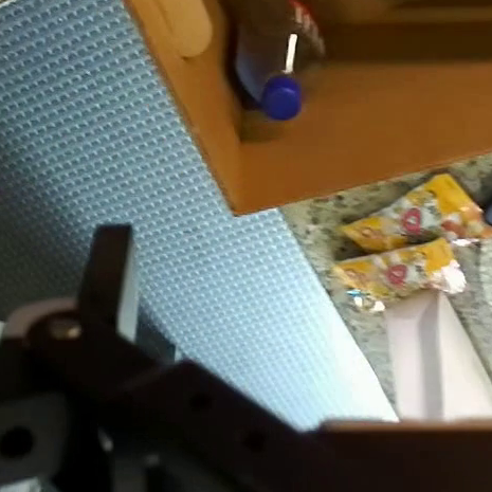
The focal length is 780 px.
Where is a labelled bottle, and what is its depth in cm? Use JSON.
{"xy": [281, 51], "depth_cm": 61.0}
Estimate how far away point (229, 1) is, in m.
0.722
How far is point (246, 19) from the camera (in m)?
0.673
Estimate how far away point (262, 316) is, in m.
2.143
